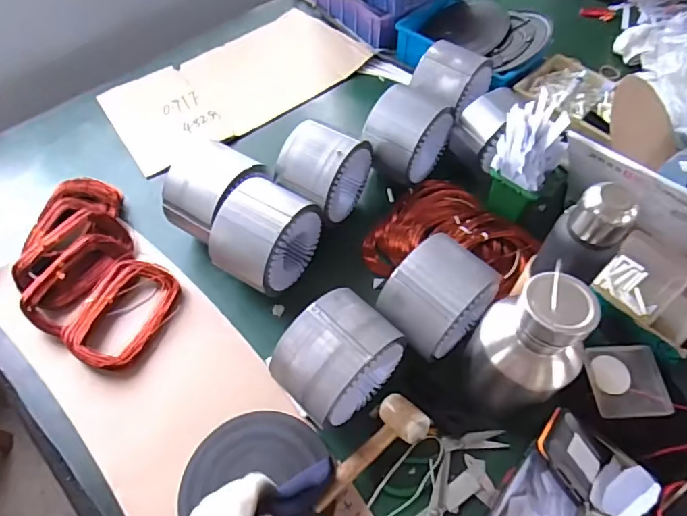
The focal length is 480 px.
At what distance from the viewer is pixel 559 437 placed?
570mm

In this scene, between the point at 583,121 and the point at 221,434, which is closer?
the point at 221,434

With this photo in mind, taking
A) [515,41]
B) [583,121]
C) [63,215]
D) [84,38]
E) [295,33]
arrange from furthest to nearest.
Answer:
1. [84,38]
2. [295,33]
3. [515,41]
4. [583,121]
5. [63,215]

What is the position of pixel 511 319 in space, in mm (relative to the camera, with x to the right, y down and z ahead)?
(203, 74, 583)

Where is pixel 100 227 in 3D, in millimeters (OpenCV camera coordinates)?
(-418, -52, 826)

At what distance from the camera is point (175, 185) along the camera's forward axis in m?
0.736

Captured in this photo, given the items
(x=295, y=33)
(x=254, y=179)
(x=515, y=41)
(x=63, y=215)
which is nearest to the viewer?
(x=254, y=179)

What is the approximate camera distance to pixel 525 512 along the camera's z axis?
1.864ft

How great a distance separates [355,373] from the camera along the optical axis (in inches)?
21.84

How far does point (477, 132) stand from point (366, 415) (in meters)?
0.514

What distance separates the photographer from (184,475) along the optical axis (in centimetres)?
61.9

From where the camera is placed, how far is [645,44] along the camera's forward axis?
109.0 cm

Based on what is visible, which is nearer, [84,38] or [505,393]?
[505,393]

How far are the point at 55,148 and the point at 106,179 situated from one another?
15.3cm

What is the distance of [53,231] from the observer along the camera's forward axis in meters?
0.792

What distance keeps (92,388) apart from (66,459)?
9.4cm

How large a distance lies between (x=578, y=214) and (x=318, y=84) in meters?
0.723

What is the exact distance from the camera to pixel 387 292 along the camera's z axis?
647mm

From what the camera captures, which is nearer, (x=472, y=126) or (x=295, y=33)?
(x=472, y=126)

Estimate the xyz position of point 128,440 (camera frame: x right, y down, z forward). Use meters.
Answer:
(-0.294, 0.249, 0.659)

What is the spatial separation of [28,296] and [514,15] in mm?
1086

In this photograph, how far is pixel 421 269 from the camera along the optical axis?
2.093 ft

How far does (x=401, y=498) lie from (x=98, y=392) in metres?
0.442
